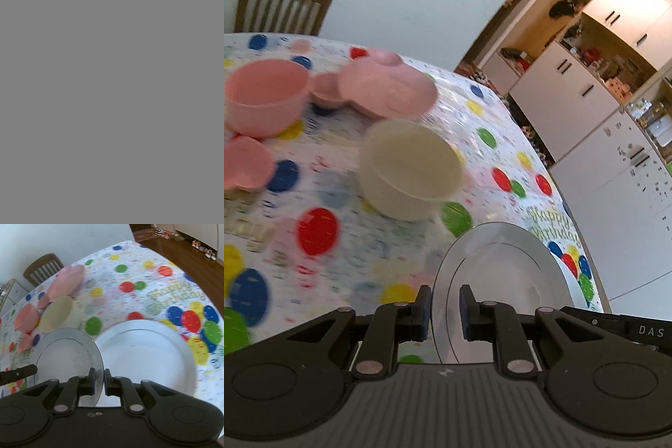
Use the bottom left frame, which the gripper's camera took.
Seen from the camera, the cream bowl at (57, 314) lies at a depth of 34 cm.
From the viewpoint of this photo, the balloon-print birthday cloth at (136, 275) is 35 cm away.
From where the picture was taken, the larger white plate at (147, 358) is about 22 cm away.
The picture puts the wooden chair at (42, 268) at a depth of 102 cm.
